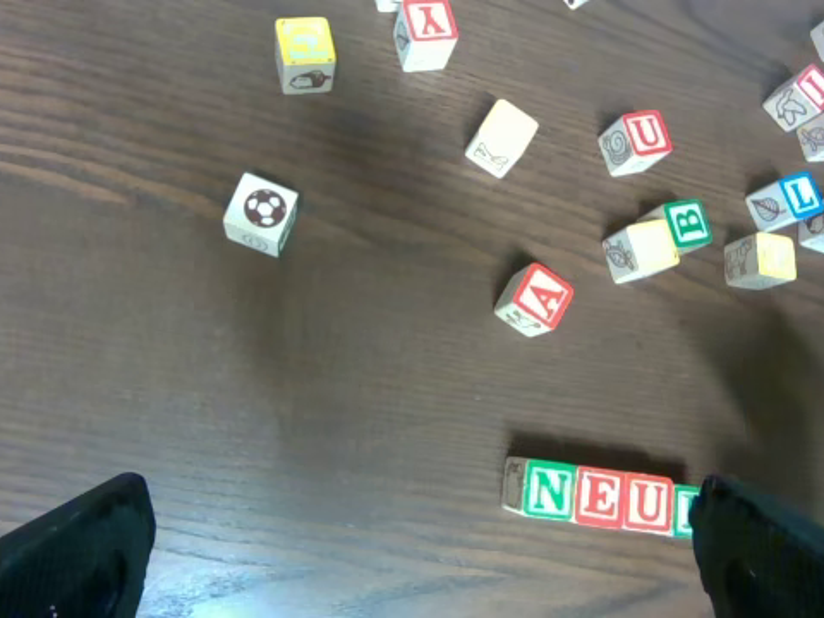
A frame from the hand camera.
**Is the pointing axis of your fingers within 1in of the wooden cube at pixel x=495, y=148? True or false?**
False

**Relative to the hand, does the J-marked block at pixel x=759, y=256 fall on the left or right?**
right

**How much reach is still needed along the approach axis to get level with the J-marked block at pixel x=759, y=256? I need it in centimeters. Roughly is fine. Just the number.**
27

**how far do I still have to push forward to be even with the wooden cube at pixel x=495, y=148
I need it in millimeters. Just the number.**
277

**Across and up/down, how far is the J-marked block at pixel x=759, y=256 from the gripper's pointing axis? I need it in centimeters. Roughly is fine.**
right: 22, down: 6

